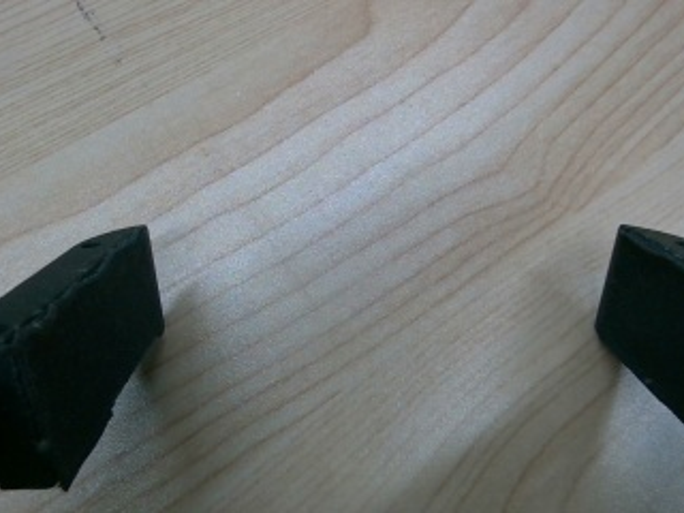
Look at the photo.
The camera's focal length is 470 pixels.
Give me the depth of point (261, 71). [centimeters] Estimated at 13 cm.
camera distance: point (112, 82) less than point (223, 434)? No
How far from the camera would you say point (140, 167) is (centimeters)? About 12 cm from the camera.
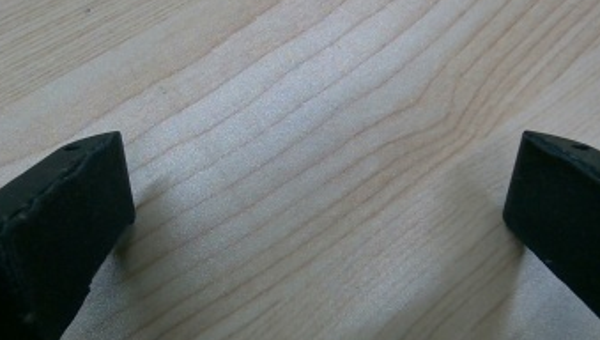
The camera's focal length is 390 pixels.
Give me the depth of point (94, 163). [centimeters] Estimated at 7 cm.
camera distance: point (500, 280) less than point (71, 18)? Yes
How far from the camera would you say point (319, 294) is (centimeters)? About 9 cm from the camera.
